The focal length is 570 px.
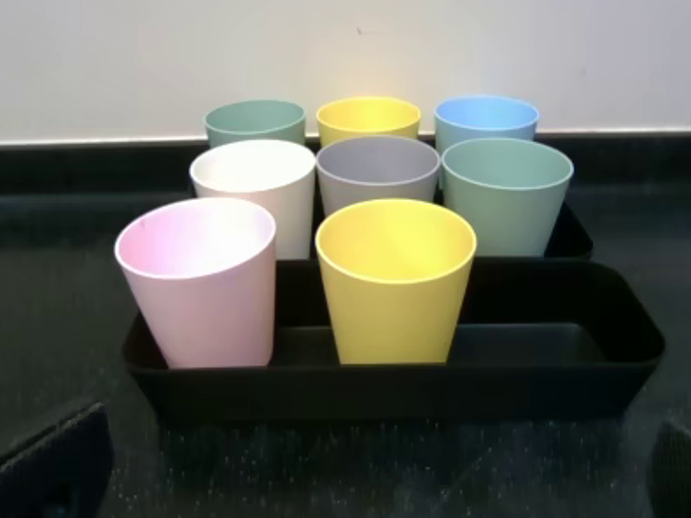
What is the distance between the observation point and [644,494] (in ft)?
0.798

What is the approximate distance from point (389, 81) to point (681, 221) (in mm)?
255

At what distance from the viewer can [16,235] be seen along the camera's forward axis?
44.5cm

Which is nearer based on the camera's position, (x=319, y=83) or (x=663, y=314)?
(x=663, y=314)

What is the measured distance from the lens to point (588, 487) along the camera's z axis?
0.248 m

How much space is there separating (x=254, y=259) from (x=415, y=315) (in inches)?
2.99

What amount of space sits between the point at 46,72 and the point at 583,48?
16.79 inches

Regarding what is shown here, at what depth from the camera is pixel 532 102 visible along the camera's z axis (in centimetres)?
46.5

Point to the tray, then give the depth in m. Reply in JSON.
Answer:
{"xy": [397, 389], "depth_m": 0.264}

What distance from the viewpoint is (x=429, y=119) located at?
471 mm

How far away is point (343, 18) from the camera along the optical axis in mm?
432

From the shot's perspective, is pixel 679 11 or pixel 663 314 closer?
pixel 663 314

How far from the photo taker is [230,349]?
10.60 inches

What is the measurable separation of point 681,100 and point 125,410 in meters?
0.476

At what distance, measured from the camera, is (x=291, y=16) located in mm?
432

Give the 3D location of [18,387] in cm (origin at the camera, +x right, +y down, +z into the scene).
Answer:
(-17.9, 7.1, 30.9)

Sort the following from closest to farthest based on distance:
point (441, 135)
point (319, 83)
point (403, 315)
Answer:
point (403, 315), point (441, 135), point (319, 83)

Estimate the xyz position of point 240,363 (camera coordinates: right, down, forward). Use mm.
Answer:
(-52, 52, 280)
